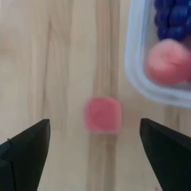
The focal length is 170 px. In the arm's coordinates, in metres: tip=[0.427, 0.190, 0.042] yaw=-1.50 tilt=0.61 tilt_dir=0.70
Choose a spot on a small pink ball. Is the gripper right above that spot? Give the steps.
Small pink ball: at (170, 61)
Going straight down, the gripper lands at: (102, 124)
Offset right in the image ≈ 0.047 m
Offset up in the image ≈ 0.040 m
Image right, in the arm's axes = (cos(yaw), sin(yaw)) = (cos(-1.50), sin(-1.50)) = (0.071, -0.997)
Image up, in the arm's axes = (-sin(yaw), cos(yaw)) = (0.997, 0.071)
Move = offset right × image right + offset up × image up = 0.047 × (0.071, -0.997) + 0.040 × (0.997, 0.071) = (0.043, -0.044) m
Target = tip + move = (0.427, 0.190) + (0.043, -0.044) = (0.470, 0.146) m
Length of the move = √(0.043² + (-0.044)²) = 0.062 m
Lined up (within 0.02 m)? 0.062 ≥ 0.02, so no
